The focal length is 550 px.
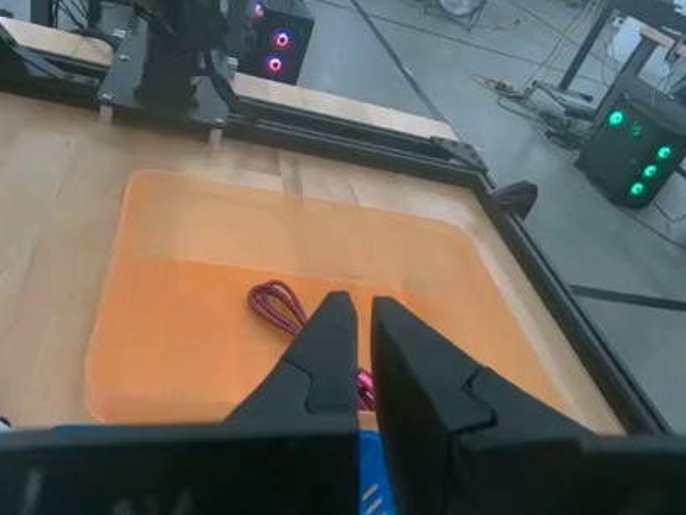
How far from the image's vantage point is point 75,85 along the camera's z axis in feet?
1.689

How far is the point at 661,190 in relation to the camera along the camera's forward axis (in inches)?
140.48

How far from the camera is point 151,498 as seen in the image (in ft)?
0.117

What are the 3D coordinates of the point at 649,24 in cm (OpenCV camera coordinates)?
(199.6, -152.0, 359.4)

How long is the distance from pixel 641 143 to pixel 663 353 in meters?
1.594

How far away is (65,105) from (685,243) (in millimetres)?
3494

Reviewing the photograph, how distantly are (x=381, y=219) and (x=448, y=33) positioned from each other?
16.681 feet

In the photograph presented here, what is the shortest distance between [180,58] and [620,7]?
404.3 cm

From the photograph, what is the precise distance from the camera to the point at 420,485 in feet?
0.242

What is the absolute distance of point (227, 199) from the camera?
1.254 feet

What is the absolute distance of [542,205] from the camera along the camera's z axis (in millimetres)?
3002

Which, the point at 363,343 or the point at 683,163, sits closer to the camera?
the point at 363,343

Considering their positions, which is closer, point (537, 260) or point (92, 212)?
point (92, 212)

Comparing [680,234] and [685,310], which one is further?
[680,234]

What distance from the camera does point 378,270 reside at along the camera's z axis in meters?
0.449

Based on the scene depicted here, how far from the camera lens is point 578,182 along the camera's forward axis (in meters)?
3.466

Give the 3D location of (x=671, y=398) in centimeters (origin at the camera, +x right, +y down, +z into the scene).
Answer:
(116.3, 50.1, 198.6)

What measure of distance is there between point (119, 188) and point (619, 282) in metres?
2.593

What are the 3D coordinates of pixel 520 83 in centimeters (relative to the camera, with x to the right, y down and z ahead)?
(145.6, -142.8, 452.3)

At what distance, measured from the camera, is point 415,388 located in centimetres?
7.4

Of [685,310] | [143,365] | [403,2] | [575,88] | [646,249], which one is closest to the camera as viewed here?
[143,365]

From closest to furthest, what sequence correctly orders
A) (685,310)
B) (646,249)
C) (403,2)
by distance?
(685,310), (646,249), (403,2)

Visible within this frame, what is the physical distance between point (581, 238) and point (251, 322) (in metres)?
2.789
